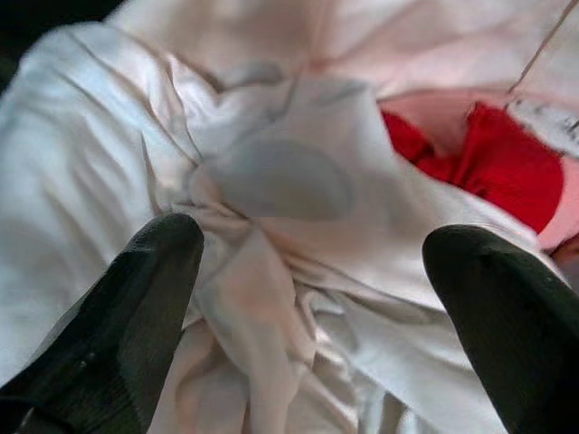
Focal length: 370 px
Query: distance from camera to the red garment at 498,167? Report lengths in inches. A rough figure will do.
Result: 6 in
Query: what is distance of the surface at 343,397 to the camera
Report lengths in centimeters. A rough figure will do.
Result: 13 cm
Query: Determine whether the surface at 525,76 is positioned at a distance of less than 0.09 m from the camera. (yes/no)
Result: no
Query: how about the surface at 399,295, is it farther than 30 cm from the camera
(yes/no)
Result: no
